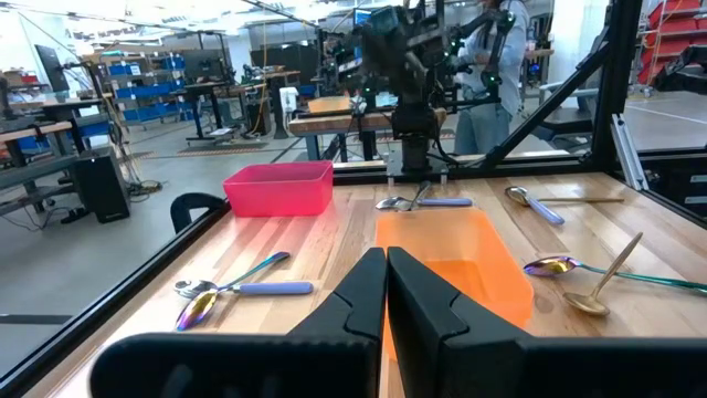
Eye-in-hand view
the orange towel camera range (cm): orange towel not found
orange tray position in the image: (447, 260)
